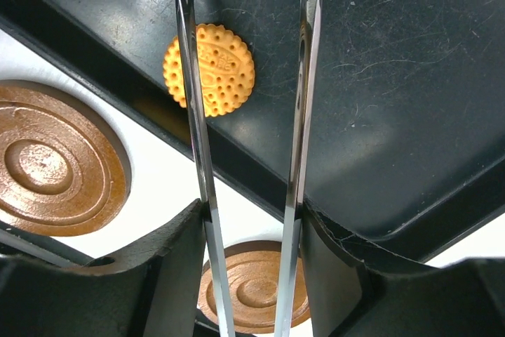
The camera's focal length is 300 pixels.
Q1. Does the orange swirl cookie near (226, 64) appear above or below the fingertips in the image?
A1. In the image, the orange swirl cookie near (226, 64) is above the fingertips.

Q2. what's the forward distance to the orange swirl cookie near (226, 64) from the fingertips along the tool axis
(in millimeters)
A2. Estimated 60 millimeters.

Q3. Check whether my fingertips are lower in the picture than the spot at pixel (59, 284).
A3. No.

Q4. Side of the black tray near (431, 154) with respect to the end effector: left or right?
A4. It's right for the black tray near (431, 154).

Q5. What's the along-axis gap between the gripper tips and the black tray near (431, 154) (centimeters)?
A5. Approx. 5.4 centimeters.

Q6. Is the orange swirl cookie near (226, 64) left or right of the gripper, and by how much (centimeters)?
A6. That's 1.3 centimeters left.

